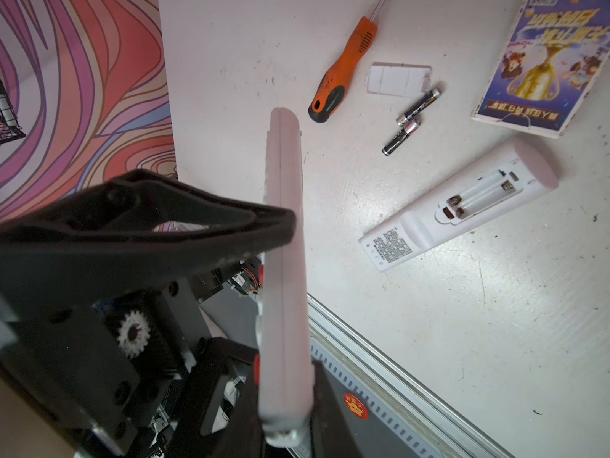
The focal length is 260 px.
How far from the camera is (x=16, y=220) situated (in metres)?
0.064

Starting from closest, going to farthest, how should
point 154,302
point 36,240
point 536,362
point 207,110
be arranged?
point 36,240
point 154,302
point 536,362
point 207,110

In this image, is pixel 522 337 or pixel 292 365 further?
pixel 522 337

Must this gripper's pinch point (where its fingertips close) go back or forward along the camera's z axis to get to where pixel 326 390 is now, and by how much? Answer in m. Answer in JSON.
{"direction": "back", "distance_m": 0.017}

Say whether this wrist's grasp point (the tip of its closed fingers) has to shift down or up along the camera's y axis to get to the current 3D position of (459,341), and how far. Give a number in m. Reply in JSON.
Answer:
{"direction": "down", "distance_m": 0.074}

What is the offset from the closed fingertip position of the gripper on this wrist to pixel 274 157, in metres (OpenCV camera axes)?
(-0.006, -0.080, 0.018)

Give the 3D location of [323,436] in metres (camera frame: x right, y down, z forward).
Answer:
(0.004, 0.047, 0.063)

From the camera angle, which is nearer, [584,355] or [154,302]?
[154,302]

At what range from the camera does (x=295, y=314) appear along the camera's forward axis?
79 millimetres

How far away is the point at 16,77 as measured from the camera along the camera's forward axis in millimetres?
393

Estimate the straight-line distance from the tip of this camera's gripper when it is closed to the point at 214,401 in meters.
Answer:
0.058

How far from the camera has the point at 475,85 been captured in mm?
228

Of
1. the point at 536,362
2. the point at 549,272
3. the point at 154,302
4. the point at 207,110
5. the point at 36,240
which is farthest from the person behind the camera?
the point at 207,110

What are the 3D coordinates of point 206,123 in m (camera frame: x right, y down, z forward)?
(-0.191, -0.189, 0.480)

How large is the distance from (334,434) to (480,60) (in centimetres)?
27.4

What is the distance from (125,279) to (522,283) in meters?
0.320

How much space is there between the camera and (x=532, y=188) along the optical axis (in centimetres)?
21.2

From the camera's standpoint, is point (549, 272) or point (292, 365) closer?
point (292, 365)

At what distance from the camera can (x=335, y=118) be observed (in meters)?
0.317

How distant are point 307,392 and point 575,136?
0.265m

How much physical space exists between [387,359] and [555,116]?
0.334 meters

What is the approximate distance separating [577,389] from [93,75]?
0.815 m

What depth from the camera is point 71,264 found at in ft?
0.200

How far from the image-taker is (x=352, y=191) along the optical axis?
33.7cm

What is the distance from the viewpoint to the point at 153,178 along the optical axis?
0.330ft

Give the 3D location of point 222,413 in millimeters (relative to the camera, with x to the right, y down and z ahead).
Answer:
(-62, 130, 188)

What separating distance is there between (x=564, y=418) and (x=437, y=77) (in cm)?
33.9
